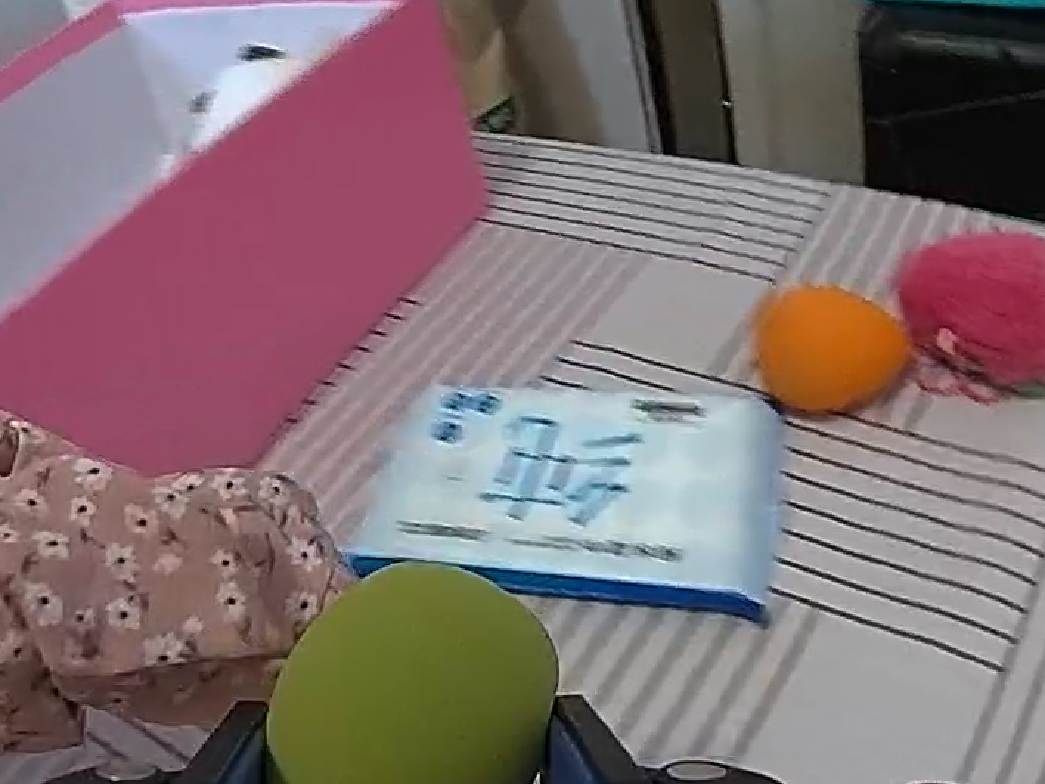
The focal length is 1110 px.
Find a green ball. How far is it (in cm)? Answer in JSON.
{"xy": [414, 699], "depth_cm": 13.2}
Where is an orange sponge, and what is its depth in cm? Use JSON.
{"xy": [824, 346], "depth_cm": 32.4}
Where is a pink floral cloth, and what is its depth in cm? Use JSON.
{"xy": [151, 600], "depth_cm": 17.4}
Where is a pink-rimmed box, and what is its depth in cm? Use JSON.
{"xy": [142, 332], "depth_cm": 33.6}
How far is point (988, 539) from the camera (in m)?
0.288
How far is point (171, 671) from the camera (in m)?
0.173
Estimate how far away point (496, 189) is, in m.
0.492
